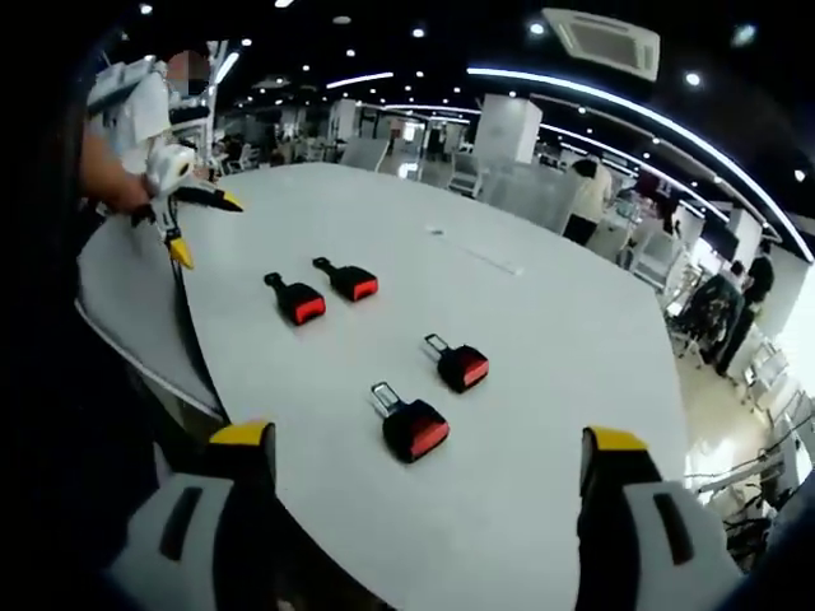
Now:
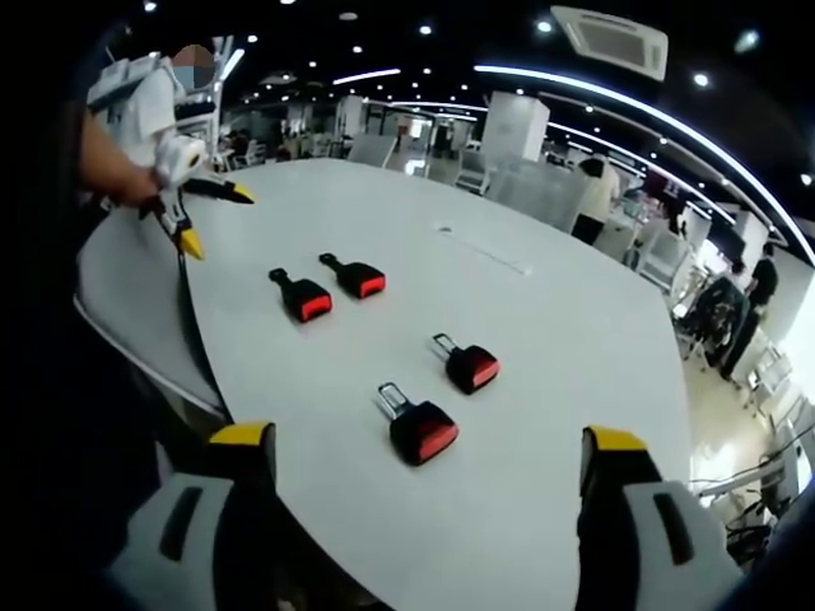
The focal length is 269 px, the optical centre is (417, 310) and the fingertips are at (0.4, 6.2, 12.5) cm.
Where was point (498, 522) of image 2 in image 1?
[494, 520]
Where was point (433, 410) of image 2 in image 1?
[425, 408]
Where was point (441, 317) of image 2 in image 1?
[432, 318]
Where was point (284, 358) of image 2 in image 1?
[280, 360]
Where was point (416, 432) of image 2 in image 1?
[408, 430]
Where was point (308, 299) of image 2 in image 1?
[302, 302]
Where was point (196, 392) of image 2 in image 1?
[195, 395]
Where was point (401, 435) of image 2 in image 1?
[394, 434]
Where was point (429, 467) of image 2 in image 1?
[423, 466]
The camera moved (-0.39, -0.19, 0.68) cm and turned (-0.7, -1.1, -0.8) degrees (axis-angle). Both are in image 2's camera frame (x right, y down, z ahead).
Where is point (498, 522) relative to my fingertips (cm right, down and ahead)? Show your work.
Same point in image 1: (494, 520)
Lens distortion: too large to triangulate
Depth: about 17.0 cm
Right of the camera: about 7.0 cm
Down from the camera: about 18.3 cm
From the fingertips = (right, down, depth) - fingertips = (7.0, 18.3, 17.0) - (0.4, 6.2, 12.5) = (6.6, 12.1, 4.5) cm
Between the fingers? no
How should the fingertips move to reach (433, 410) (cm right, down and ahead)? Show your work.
Same point in image 1: (425, 408)
Lens distortion: small
With the camera's turn undone = (425, 408) rotated by (0.7, 1.1, 0.8) degrees = (429, 404)
Disparity in y = 404 - 410 = -6 px, too small to triangulate
Depth: about 23.1 cm
Right of the camera: about 1.5 cm
Down from the camera: about 9.1 cm
From the fingertips = (right, down, depth) - fingertips = (1.5, 9.1, 23.1) - (0.4, 6.2, 12.5) = (1.1, 2.9, 10.6) cm
Between the fingers? no
